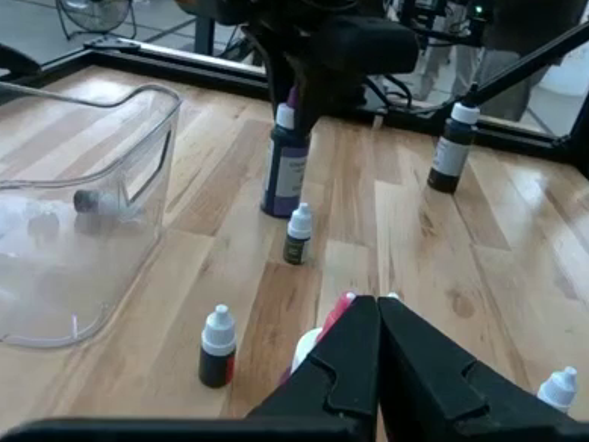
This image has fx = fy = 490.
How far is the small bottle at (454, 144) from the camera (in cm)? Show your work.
Physical size ≈ 9.5 cm
Edge pixels: (438, 190), (468, 106)
Size in the image = √((468 - 438)² + (190 - 106)²) = 89 px
Depth = focal length × physical size / size in the image = 490 × 9.5 / 89 = 52.3 cm
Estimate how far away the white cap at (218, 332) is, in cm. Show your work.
Physical size ≈ 2.6 cm
Edge pixels: (218, 305), (218, 354)
Size in the image = 354 - 305 = 49 px
Depth = focal length × physical size / size in the image = 490 × 2.6 / 49 = 26.0 cm
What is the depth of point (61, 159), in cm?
44.4
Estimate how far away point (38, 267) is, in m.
0.28
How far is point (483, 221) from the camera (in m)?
0.51
